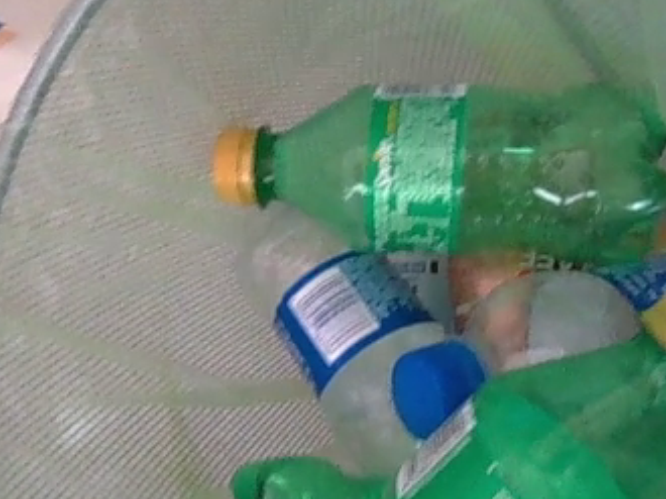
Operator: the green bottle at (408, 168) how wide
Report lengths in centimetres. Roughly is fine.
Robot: 6
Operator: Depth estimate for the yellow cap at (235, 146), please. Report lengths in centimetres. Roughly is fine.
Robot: 30
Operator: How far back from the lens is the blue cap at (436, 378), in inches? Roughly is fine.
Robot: 10
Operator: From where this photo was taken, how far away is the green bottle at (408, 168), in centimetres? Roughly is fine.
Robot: 27
